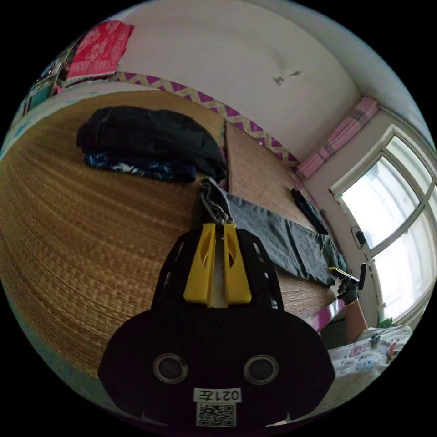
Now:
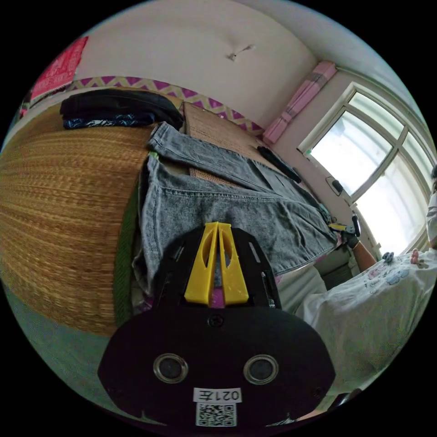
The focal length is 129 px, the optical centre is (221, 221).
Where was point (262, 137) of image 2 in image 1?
[296, 170]
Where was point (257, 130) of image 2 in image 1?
[292, 162]
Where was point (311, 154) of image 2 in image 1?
[342, 197]
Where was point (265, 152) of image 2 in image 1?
[299, 199]
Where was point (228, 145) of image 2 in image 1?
[267, 200]
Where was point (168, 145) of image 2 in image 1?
hidden
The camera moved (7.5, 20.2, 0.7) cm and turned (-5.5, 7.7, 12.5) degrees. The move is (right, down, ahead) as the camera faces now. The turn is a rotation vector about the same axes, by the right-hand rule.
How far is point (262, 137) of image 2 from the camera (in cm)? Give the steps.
Match in image 1: (296, 170)
Lens distortion: too large to triangulate
Estimated depth ~ 219.7 cm
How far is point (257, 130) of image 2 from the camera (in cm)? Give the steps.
Match in image 1: (292, 162)
Lens distortion: too large to triangulate
Estimated depth ~ 210.4 cm
